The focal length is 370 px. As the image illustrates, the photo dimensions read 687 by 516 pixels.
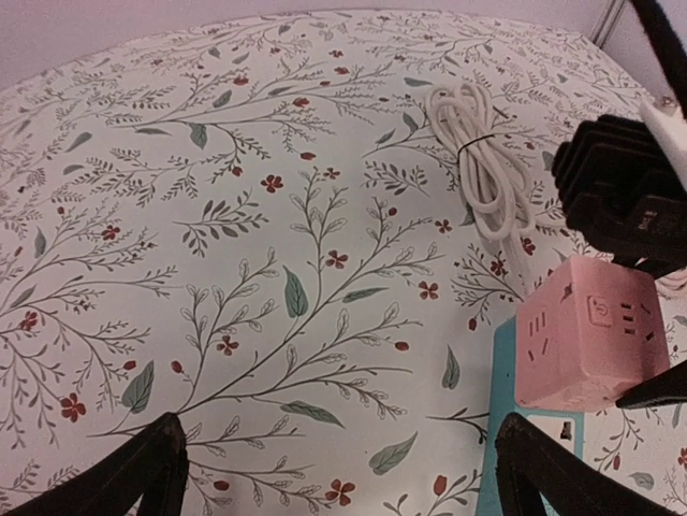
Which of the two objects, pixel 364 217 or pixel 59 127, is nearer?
pixel 364 217

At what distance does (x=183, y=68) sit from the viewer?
13.75 inches

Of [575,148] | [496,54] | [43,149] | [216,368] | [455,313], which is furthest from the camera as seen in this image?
[496,54]

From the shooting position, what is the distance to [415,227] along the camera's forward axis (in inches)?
10.05

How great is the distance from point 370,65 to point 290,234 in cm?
24.1

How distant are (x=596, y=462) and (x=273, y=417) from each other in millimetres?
208

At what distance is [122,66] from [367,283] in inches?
15.55

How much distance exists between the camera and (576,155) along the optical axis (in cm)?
7.5

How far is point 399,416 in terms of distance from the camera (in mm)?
187

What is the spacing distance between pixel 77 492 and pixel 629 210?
13.2 cm

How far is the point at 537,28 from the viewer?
53.2 centimetres

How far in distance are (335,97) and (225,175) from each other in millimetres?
137

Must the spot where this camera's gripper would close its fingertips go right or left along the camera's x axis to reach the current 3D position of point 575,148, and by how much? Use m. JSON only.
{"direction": "right", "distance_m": 0.060}

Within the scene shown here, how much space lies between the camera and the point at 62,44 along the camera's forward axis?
34.3 centimetres

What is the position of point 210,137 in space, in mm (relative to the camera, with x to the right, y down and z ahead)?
(-110, -98, 289)

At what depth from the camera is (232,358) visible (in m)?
0.196

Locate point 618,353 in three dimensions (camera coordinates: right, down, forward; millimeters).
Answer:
(115, 42, 117)

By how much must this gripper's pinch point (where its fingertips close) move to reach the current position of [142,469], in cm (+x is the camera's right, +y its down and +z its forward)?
(-4.8, -0.1, -2.5)

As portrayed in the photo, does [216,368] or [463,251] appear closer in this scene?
[216,368]

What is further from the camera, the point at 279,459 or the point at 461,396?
the point at 461,396

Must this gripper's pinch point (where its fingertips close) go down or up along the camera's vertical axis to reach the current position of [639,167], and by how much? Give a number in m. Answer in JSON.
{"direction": "up", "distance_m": 0.072}

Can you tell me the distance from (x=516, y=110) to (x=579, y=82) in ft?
0.667

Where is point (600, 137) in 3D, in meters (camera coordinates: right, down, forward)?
(0.060, -0.026, 0.067)

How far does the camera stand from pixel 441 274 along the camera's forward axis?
9.31 inches

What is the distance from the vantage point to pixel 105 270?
217mm

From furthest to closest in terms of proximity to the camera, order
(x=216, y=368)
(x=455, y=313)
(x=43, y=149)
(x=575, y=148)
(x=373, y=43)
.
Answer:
(x=373, y=43)
(x=43, y=149)
(x=455, y=313)
(x=216, y=368)
(x=575, y=148)

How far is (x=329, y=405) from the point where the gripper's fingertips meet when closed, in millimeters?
100
